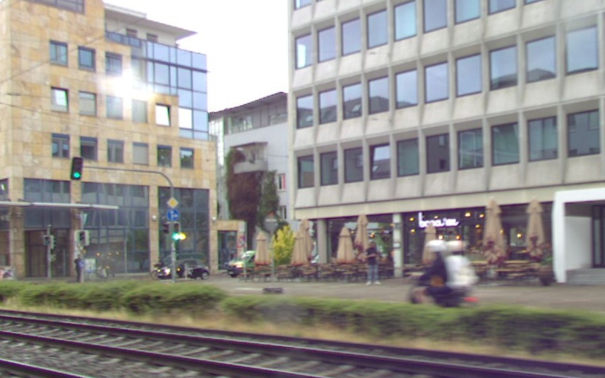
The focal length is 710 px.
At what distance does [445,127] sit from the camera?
32928 mm

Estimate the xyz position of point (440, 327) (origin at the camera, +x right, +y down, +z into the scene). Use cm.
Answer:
(199, 194, 1001)

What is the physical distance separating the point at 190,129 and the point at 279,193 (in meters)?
15.7

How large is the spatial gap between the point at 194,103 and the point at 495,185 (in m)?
38.0

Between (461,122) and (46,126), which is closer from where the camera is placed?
(461,122)

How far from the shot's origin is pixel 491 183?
31.0 meters

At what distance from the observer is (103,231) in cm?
5720

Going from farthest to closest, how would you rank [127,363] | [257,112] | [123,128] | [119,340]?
[257,112] > [123,128] > [119,340] > [127,363]

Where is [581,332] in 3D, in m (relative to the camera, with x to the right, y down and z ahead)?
(3.48, 1.74, 8.46)

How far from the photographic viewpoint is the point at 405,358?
9555mm

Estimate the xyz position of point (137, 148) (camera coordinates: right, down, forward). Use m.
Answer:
(-12.83, -3.03, 59.65)

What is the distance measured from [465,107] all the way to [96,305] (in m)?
20.3

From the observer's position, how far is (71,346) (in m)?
13.9

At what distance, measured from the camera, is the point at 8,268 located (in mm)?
56913

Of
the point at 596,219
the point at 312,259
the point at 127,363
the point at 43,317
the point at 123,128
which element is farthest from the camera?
the point at 123,128

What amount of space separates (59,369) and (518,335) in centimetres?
646

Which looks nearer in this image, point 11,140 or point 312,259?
point 312,259

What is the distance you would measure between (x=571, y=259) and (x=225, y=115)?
189 feet

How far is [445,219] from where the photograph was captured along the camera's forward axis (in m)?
39.0

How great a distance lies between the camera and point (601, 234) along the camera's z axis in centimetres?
2727

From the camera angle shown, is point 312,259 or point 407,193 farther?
point 312,259

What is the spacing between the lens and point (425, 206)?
111ft

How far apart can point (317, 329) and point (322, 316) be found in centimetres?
25
